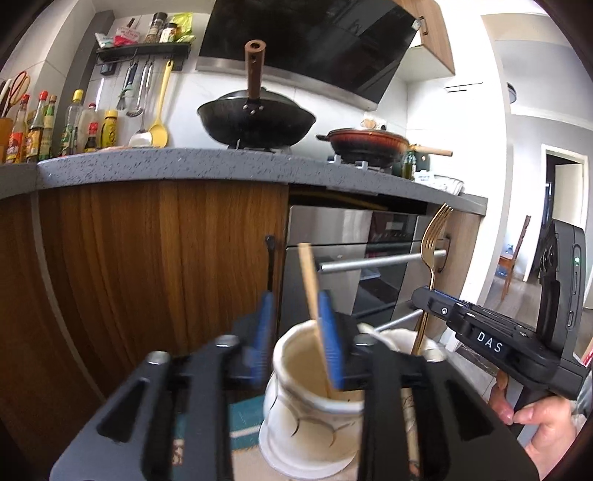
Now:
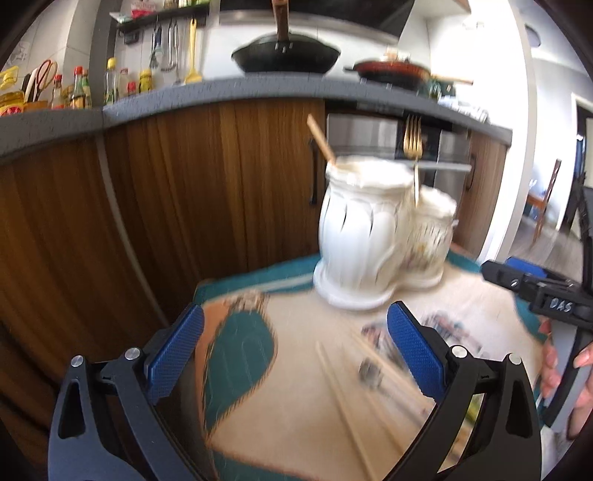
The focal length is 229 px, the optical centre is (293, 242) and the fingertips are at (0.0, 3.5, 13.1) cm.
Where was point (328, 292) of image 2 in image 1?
[276, 462]
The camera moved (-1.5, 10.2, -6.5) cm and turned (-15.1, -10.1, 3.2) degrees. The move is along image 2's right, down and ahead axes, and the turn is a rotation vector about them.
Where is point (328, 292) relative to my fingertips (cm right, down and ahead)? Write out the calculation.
Match in image 1: (276, 462)
Lens distortion: too large to triangulate
Depth ≈ 24.7 cm
Right of the camera = (x - centre x) · depth / focal length = (328 - 293) · 24.7 / 229 = 3.8 cm
Down from the camera = (y - centre y) · depth / focal length = (292 - 242) · 24.7 / 229 = 5.4 cm
From the fingertips = (right, down, depth) - fingertips = (3.8, 5.4, 24.7) - (0.0, 3.5, 13.1) = (3.8, 1.9, 11.6) cm
Between the fingers? no
